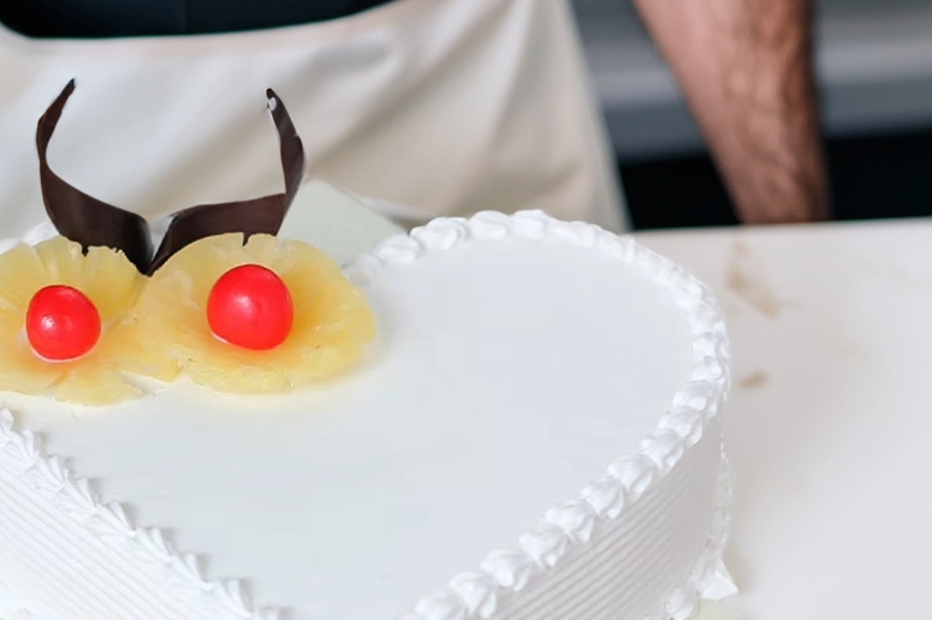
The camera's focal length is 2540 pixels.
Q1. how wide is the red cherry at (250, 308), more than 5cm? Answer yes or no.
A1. no

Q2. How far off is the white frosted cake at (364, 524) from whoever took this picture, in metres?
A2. 0.75

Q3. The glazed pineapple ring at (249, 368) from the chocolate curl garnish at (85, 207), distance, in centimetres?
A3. 8

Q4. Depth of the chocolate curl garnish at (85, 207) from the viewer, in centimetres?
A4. 80

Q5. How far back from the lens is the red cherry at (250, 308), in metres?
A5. 0.78

